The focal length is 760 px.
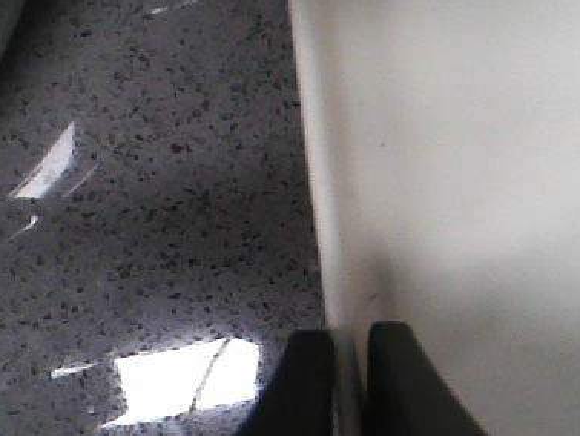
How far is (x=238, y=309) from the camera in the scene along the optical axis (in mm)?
220

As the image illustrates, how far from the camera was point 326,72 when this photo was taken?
0.502ft

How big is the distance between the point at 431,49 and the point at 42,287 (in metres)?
0.131

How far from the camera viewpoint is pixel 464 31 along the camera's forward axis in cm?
14.2

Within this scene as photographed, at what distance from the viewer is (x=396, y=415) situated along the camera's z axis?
90mm

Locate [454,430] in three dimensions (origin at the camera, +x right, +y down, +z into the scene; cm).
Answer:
(1.9, 2.4, 8.6)

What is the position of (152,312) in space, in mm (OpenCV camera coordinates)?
(-38, 26, 219)

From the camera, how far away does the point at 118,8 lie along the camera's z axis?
0.223m

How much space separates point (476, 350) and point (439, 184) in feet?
0.097

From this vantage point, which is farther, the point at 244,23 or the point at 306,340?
the point at 244,23

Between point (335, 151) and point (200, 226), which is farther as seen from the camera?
point (200, 226)

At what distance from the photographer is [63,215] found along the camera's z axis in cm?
21.9

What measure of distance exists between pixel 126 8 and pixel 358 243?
127 millimetres

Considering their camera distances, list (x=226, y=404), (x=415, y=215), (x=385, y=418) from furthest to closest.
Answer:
(x=226, y=404) > (x=415, y=215) > (x=385, y=418)

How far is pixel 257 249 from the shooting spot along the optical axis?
0.726 feet

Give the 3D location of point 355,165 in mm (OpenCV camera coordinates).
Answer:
(12, -10, 145)

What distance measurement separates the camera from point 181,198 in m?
0.223

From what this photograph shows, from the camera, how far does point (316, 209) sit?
15.4 cm

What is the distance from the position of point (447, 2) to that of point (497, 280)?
0.054m

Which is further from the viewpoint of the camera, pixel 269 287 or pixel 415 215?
pixel 269 287

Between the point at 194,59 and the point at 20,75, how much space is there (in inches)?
1.94

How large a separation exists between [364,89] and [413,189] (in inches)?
1.10

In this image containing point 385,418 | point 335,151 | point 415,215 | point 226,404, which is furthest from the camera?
point 226,404
